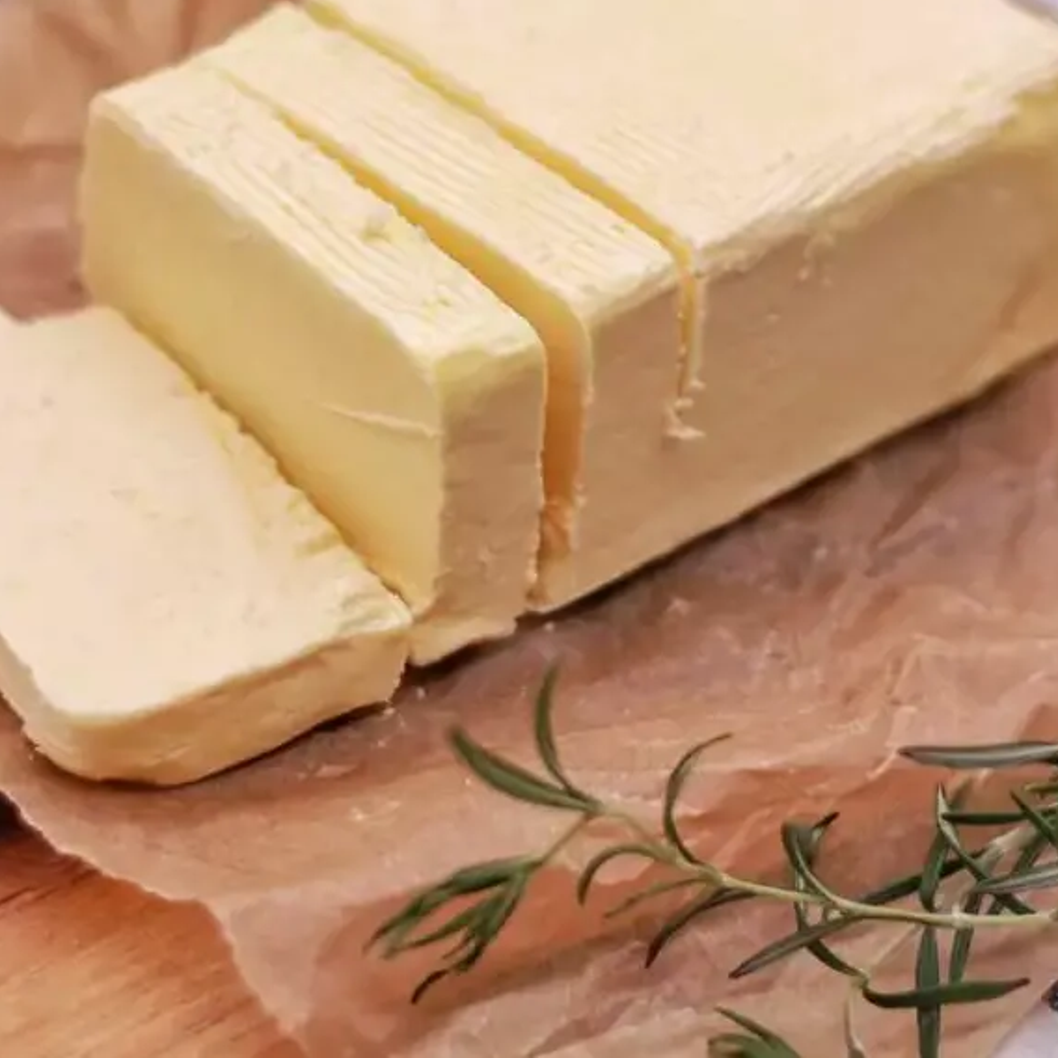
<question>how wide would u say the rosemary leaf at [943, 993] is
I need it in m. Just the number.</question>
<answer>0.003</answer>
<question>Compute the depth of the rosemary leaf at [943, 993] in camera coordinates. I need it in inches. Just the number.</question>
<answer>18.4</answer>
